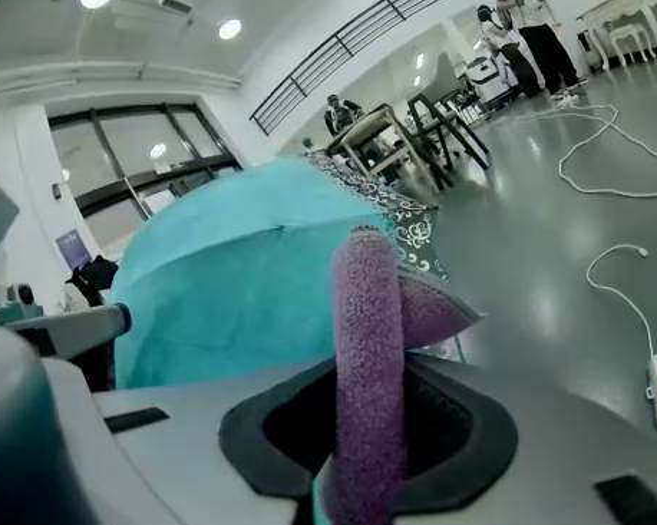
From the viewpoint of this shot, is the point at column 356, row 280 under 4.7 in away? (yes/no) yes
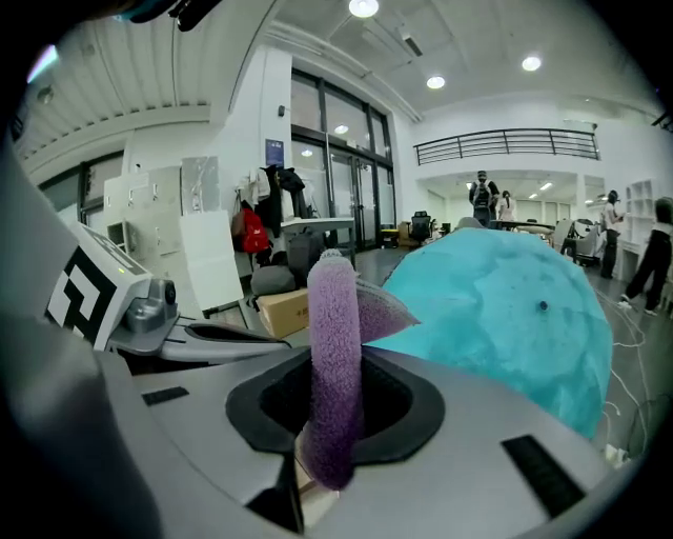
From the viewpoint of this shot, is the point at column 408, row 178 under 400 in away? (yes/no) yes
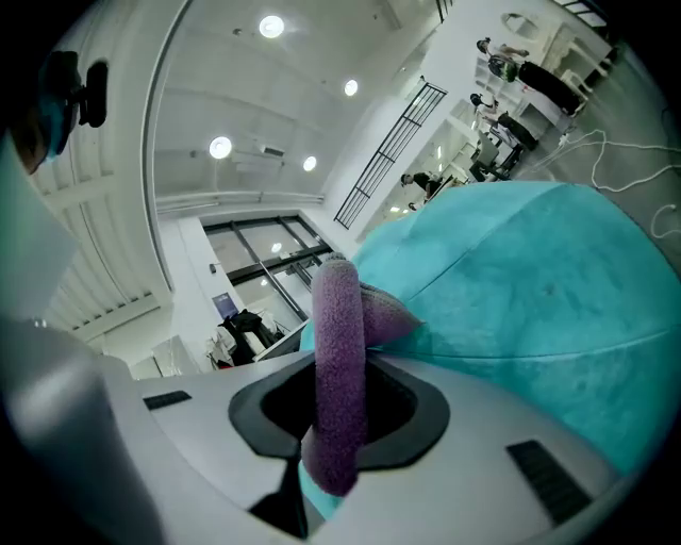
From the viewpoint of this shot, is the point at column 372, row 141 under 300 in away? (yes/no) yes
